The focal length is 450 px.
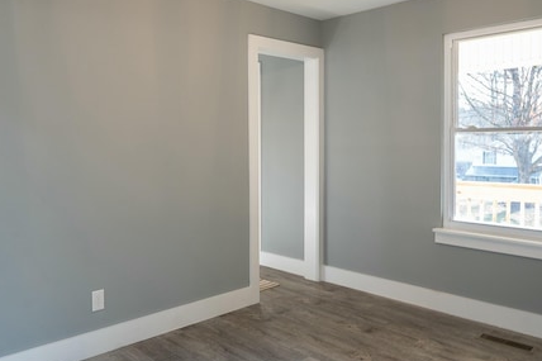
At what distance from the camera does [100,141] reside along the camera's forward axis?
9.45 ft

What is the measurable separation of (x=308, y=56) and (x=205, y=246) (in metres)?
2.07

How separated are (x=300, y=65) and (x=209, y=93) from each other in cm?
144

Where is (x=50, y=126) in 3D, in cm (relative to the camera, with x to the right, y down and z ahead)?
(-134, -33, 265)

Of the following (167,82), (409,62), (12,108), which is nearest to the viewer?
(12,108)

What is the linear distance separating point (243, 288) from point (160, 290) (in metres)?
0.86

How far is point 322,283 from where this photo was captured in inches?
180

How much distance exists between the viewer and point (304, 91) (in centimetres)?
462

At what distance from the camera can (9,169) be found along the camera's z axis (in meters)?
2.48

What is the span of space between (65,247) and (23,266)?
263 millimetres

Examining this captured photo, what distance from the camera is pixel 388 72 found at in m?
4.11

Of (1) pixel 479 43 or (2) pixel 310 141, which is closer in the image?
(1) pixel 479 43

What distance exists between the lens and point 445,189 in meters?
3.85

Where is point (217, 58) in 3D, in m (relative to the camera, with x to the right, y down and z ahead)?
(-0.43, -0.96, 3.57)

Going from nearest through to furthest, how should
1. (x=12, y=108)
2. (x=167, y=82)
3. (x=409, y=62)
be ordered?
(x=12, y=108)
(x=167, y=82)
(x=409, y=62)

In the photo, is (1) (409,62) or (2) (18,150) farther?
(1) (409,62)

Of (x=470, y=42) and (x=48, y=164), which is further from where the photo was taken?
(x=470, y=42)

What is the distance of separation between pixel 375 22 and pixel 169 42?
1942 millimetres

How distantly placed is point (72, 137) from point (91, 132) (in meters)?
0.13

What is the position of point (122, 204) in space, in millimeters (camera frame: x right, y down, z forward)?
(-1014, 163, 3011)

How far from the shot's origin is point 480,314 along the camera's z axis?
366 centimetres

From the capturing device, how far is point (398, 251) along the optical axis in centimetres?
411

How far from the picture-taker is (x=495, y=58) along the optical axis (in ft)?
11.8
